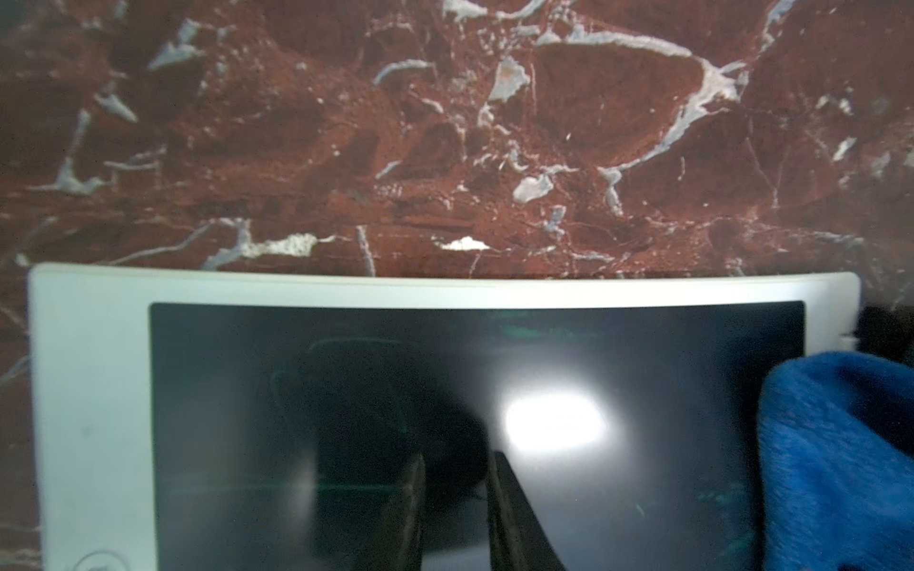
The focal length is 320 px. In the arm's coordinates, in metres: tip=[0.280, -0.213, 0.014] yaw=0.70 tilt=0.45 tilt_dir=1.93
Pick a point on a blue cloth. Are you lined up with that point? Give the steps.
Blue cloth: pixel (836, 407)
Spot straight below the gripper: (454, 455)
Error right in the picture ≈ 0.111 m
Error up in the picture ≈ 0.015 m
Picture right, in the arm's axes = (cos(yaw), sin(yaw)) = (cos(0.70), sin(0.70)) = (0.765, 0.644)
Picture up, in the arm's axes = (-sin(yaw), cos(yaw)) = (-0.644, 0.765)
Move = error right × picture right + error up × picture up = 0.111 × (0.765, 0.644) + 0.015 × (-0.644, 0.765) = (0.075, 0.083) m
Goal = tip + move = (0.280, -0.213) + (0.075, 0.083) = (0.355, -0.130) m
Distance to move = √(0.075² + 0.083²) = 0.112 m
Lined up (within 0.02 m)? 0.112 ≥ 0.02, so no
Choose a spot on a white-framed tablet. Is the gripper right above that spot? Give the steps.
White-framed tablet: pixel (96, 308)
Spot straight below the gripper: (454, 455)
Error right in the picture ≈ -0.098 m
Error up in the picture ≈ 0.046 m
Picture right, in the arm's axes = (cos(yaw), sin(yaw)) = (cos(0.70), sin(0.70)) = (0.765, 0.644)
Picture up, in the arm's axes = (-sin(yaw), cos(yaw)) = (-0.644, 0.765)
Move = error right × picture right + error up × picture up = -0.098 × (0.765, 0.644) + 0.046 × (-0.644, 0.765) = (-0.105, -0.028) m
Goal = tip + move = (0.280, -0.213) + (-0.105, -0.028) = (0.175, -0.241) m
Distance to move = √((-0.105)² + (-0.028)²) = 0.109 m
Lined up (within 0.02 m)? 0.109 ≥ 0.02, so no
